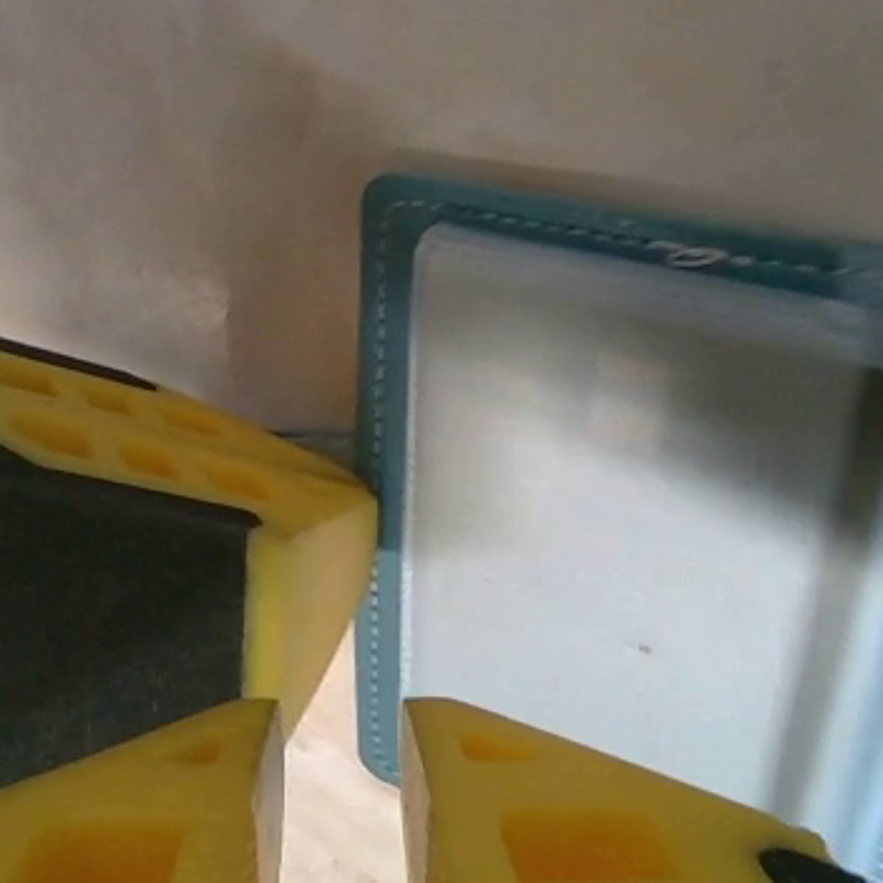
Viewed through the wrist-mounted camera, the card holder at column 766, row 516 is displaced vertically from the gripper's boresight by 1.2 cm up.
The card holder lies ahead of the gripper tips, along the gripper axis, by 2.0 cm.
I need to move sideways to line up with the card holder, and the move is 4.5 cm right.
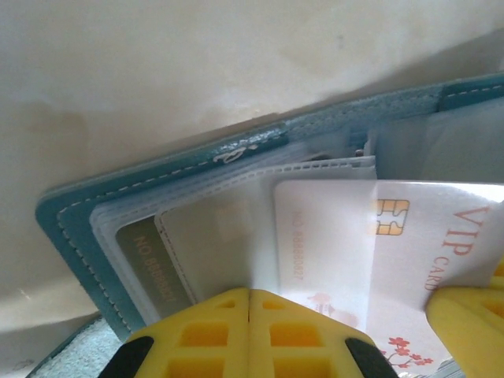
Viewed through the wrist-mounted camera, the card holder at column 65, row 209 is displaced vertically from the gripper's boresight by 4.0 cm up.
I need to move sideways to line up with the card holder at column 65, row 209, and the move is 3.9 cm left.
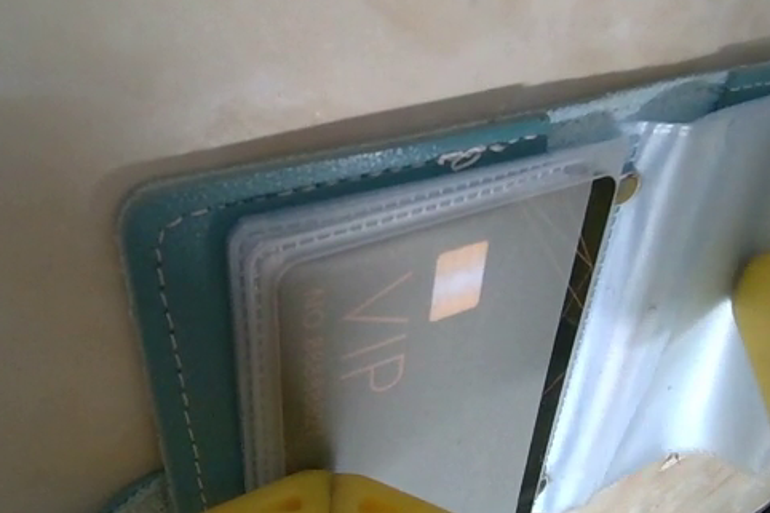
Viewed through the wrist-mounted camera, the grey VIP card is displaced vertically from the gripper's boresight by 2.6 cm up.
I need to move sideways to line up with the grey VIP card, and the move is 1.2 cm right.
